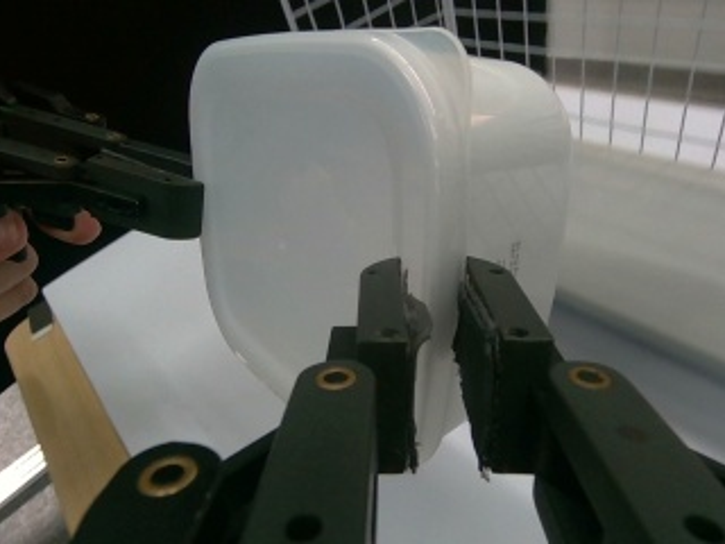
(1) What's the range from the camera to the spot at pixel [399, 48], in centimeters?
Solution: around 10.2 cm
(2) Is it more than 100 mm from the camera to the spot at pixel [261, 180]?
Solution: yep
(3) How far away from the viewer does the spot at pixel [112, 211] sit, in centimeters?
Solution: around 18.6 cm
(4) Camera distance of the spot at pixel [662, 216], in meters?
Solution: around 0.313 m
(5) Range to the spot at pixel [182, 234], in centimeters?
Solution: around 19.1 cm
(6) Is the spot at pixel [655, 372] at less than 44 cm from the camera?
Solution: yep
